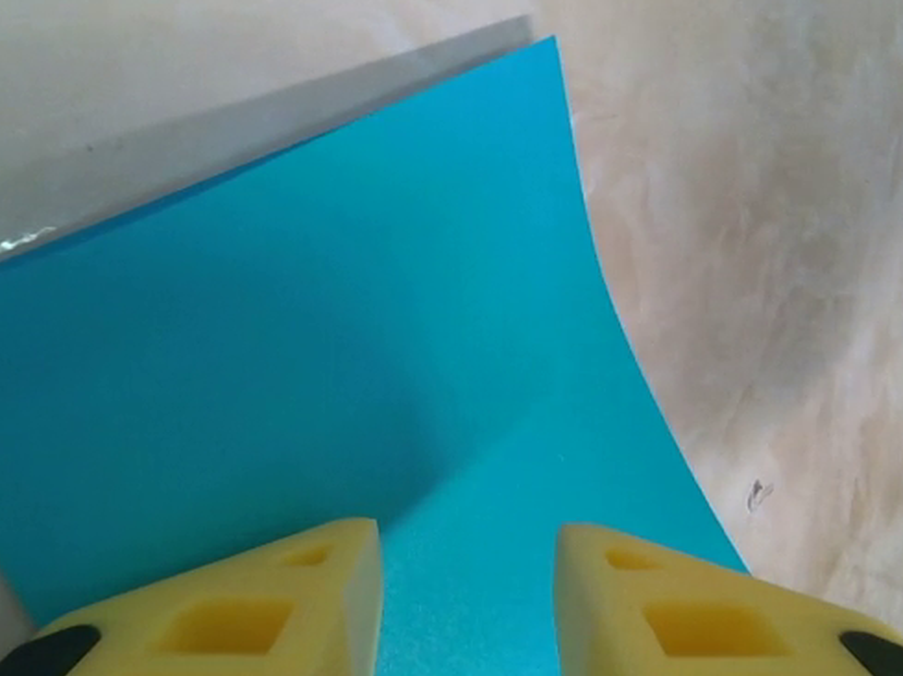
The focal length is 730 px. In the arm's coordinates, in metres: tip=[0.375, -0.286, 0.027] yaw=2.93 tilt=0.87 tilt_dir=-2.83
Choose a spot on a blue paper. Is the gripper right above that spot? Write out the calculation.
Blue paper: at (364, 325)
Spot straight below the gripper: (407, 531)
Gap right in the image: about -0.008 m
Gap up in the image: about 0.030 m
Image right, in the arm's axes = (cos(yaw), sin(yaw)) = (cos(2.93), sin(2.93)) = (-0.978, 0.210)
Image up, in the arm's axes = (-sin(yaw), cos(yaw)) = (-0.210, -0.978)
Move = gap right * image right + gap up * image up = -0.008 * (-0.978, 0.210) + 0.030 * (-0.210, -0.978) = (0.002, -0.031) m
New position = tip + move = (0.375, -0.286) + (0.002, -0.031) = (0.377, -0.317) m
Length of the move = sqrt(0.002^2 + (-0.031)^2) = 0.031 m
Lined up (within 0.02 m)? 0.031 >= 0.02, so no
